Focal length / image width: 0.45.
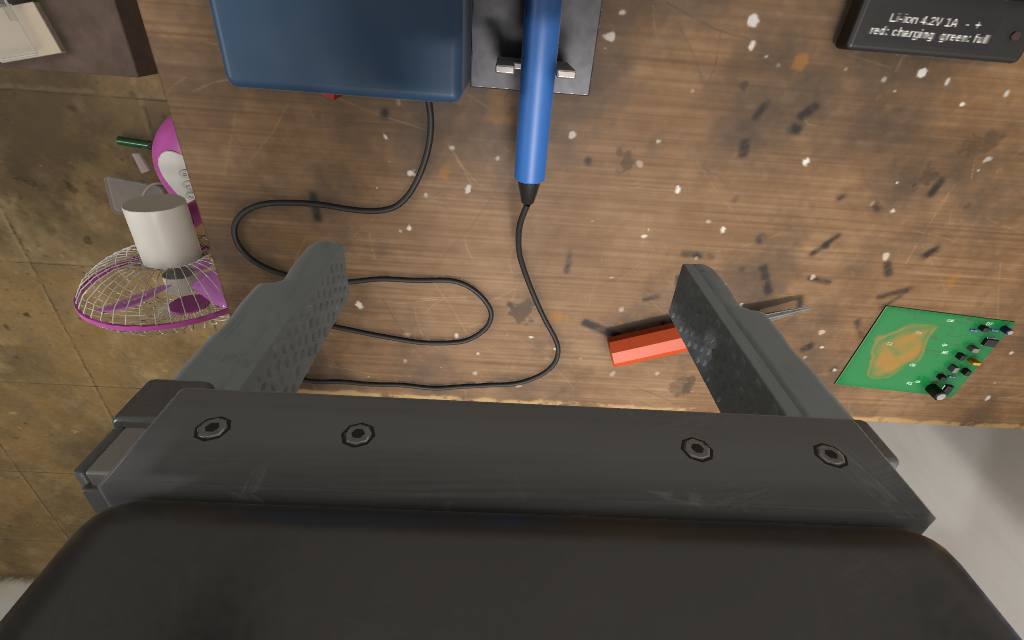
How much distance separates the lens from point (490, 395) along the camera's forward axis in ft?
1.383

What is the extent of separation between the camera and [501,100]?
292 millimetres

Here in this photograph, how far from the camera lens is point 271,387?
10.9 cm

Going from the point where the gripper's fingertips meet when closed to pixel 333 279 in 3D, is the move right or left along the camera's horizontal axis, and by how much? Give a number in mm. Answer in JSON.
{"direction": "left", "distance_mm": 55}

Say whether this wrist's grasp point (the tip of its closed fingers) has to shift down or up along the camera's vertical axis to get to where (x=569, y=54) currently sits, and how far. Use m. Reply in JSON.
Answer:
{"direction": "up", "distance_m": 0.136}

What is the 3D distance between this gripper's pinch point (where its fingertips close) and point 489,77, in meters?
0.171

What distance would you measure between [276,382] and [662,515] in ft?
0.289

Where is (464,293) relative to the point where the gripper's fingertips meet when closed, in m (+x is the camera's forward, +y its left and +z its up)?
(0.202, 0.036, 0.006)

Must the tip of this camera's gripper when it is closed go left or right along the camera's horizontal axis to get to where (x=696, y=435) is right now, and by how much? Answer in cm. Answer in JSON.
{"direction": "right", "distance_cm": 2.8}

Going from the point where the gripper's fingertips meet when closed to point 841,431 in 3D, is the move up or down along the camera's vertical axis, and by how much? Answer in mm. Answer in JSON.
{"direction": "down", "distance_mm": 32}

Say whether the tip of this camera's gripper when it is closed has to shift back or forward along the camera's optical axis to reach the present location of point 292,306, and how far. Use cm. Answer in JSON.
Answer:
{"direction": "back", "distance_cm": 4.2}

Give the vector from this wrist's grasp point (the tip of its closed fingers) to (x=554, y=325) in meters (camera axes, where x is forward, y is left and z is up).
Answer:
(0.218, -0.033, -0.018)

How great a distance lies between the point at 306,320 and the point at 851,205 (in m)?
0.359

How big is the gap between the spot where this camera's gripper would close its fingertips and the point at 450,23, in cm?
12.8

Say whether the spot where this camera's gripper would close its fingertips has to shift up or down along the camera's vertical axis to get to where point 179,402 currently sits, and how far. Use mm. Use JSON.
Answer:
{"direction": "down", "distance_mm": 26}

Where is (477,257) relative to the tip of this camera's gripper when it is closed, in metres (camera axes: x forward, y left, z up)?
(0.186, 0.025, 0.031)

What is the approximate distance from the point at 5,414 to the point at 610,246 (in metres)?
1.991

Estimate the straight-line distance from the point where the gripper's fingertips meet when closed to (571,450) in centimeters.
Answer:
9.9

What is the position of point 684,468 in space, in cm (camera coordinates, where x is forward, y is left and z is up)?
(6.9, -2.5, -2.1)

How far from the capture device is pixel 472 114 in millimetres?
296
